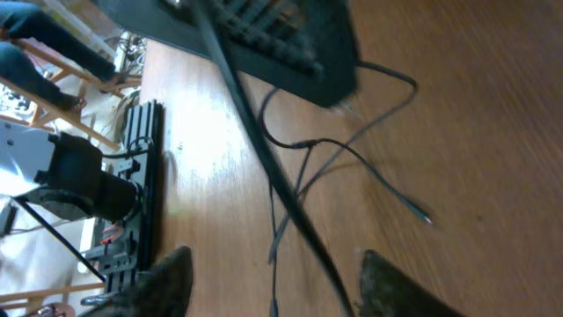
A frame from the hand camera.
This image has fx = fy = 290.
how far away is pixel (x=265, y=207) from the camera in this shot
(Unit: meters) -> 0.381
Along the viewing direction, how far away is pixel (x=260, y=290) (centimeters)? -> 33.7
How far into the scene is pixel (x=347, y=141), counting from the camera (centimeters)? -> 37.8
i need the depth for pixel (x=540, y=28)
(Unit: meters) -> 0.350
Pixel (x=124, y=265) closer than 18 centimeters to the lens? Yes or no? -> no
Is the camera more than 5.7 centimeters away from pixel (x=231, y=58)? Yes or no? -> yes
